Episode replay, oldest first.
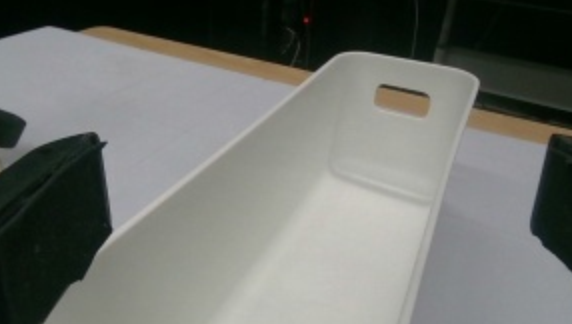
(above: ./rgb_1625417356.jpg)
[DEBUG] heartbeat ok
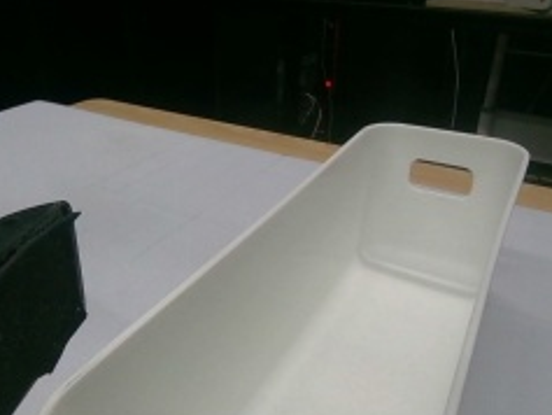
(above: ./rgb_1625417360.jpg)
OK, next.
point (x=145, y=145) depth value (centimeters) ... 55.8
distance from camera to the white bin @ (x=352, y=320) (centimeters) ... 30.3
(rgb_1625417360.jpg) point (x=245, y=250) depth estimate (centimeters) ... 20.9
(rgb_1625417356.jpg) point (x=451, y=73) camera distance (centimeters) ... 30.1
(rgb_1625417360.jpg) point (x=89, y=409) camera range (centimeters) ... 14.9
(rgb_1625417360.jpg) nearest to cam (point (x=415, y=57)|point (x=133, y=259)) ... point (x=133, y=259)
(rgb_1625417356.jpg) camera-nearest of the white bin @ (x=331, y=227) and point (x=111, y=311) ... point (x=111, y=311)
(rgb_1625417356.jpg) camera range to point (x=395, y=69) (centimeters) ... 31.4
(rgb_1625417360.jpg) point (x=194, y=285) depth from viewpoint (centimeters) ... 18.3
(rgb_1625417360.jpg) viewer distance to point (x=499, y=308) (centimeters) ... 31.8
